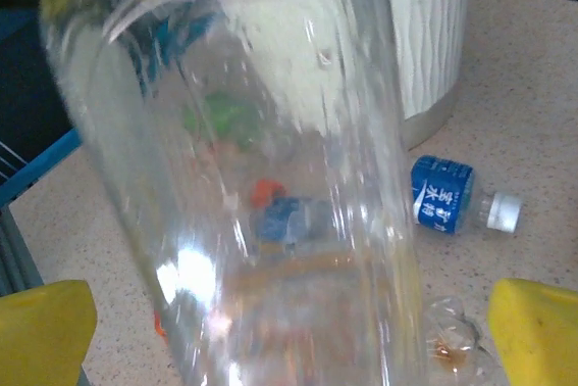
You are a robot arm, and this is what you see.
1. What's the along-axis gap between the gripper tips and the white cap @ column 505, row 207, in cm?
20.0 centimeters
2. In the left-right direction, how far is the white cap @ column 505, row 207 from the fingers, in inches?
right: 7.0 inches
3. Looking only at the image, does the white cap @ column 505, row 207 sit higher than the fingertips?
yes
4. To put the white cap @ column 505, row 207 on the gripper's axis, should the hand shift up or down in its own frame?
down
